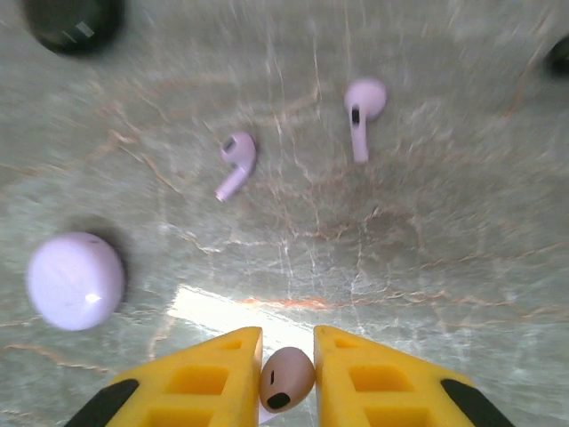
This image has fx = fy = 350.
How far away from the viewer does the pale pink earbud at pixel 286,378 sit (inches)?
Its depth is about 3.3in.

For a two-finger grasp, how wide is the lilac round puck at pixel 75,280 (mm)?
Maybe 49mm.

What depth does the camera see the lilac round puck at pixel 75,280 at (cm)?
The camera is 16.6cm from the lilac round puck at pixel 75,280.

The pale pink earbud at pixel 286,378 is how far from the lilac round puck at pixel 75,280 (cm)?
Close to 13.1cm.

